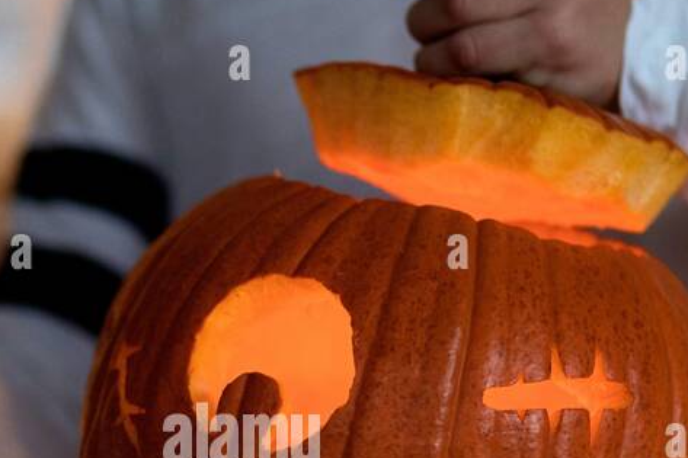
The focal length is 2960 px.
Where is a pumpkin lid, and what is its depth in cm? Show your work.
Position in the image: (492, 149)
Opposite edges: (303, 103), (677, 186)
Size in the image = √((677 - 303)² + (186 - 103)²) = 383 px
True size ≈ 14.6 cm
Distance = focal length × true size / size in the image = 2960 × 14.6 / 383 = 112.8 cm
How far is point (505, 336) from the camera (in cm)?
110.6
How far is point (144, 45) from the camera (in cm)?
147.7
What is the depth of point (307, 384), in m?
1.120
